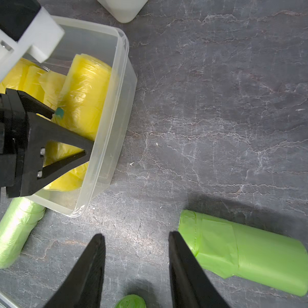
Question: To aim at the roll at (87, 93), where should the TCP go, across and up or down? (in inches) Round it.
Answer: 2 left; 2 up

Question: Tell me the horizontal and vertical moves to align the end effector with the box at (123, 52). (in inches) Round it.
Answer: 1 left; 4 up

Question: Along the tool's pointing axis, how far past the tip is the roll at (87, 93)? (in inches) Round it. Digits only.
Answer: 5

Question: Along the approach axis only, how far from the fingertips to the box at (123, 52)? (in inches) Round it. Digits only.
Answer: 5

